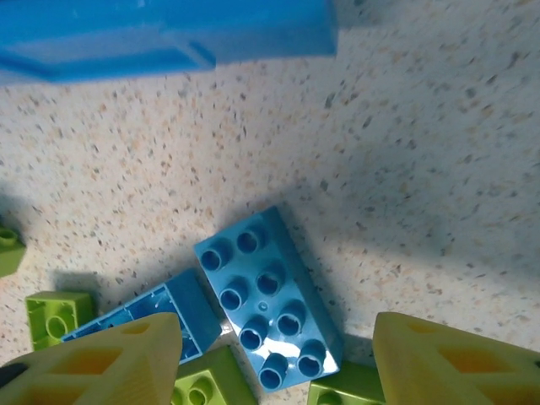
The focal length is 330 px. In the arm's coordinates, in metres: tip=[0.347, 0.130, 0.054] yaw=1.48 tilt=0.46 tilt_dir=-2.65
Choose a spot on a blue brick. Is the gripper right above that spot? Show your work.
Blue brick: at (291, 341)
Going straight down, the gripper lands at: (294, 297)
Error right in the picture ≈ -0.001 m
Error up in the picture ≈ -0.017 m
Picture right, in the arm's axes = (cos(yaw), sin(yaw)) = (cos(1.48), sin(1.48)) = (0.091, 0.996)
Picture up, in the arm's axes = (-sin(yaw), cos(yaw)) = (-0.996, 0.091)
Move = error right * picture right + error up * picture up = -0.001 * (0.091, 0.996) + (-0.017) * (-0.996, 0.091) = (0.017, -0.003) m
Goal = tip + move = (0.347, 0.130) + (0.017, -0.003) = (0.364, 0.127) m
Length of the move = sqrt(0.017^2 + (-0.003)^2) = 0.017 m
Lined up (within 0.02 m)? 0.017 < 0.02, so yes
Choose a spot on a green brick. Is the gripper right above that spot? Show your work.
Green brick: at (208, 380)
Going straight down, the gripper lands at: (294, 297)
Error right in the picture ≈ -0.037 m
Error up in the picture ≈ -0.038 m
Picture right, in the arm's axes = (cos(yaw), sin(yaw)) = (cos(1.48), sin(1.48)) = (0.091, 0.996)
Picture up, in the arm's axes = (-sin(yaw), cos(yaw)) = (-0.996, 0.091)
Move = error right * picture right + error up * picture up = -0.037 * (0.091, 0.996) + (-0.038) * (-0.996, 0.091) = (0.034, -0.040) m
Goal = tip + move = (0.347, 0.130) + (0.034, -0.040) = (0.381, 0.090) m
Length of the move = sqrt(0.034^2 + (-0.040)^2) = 0.052 m
Lined up (within 0.02 m)? 0.052 >= 0.02, so no
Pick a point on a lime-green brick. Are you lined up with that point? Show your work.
Lime-green brick: at (55, 312)
Going straight down, the gripper lands at: (294, 297)
Error right in the picture ≈ -0.125 m
Error up in the picture ≈ -0.023 m
Picture right, in the arm's axes = (cos(yaw), sin(yaw)) = (cos(1.48), sin(1.48)) = (0.091, 0.996)
Picture up, in the arm's axes = (-sin(yaw), cos(yaw)) = (-0.996, 0.091)
Move = error right * picture right + error up * picture up = -0.125 * (0.091, 0.996) + (-0.023) * (-0.996, 0.091) = (0.012, -0.127) m
Goal = tip + move = (0.347, 0.130) + (0.012, -0.127) = (0.359, 0.003) m
Length of the move = sqrt(0.012^2 + (-0.127)^2) = 0.128 m
Lined up (within 0.02 m)? 0.128 >= 0.02, so no
